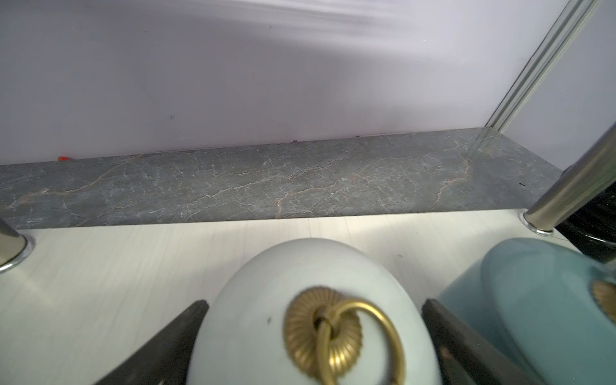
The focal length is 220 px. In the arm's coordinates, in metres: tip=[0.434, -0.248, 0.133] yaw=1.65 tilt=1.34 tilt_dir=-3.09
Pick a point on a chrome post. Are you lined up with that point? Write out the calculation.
Chrome post: at (548, 214)
Where the gripper would land if it went straight down: (311, 312)
Offset right in the image ≈ 0.243 m
Offset up in the image ≈ 0.110 m
Image right, in the arm's axes = (cos(yaw), sin(yaw)) = (cos(1.65), sin(1.65)) = (-0.079, 0.997)
Image up, in the arm's axes = (-sin(yaw), cos(yaw)) = (-0.997, -0.079)
Move = offset right × image right + offset up × image up = 0.243 × (-0.079, 0.997) + 0.110 × (-0.997, -0.079) = (-0.129, 0.234) m
Goal = tip + move = (0.434, -0.248) + (-0.129, 0.234) = (0.305, -0.014) m
Length of the move = √((-0.129)² + 0.234²) = 0.267 m
Lined up (within 0.02 m)? 0.267 ≥ 0.02, so no
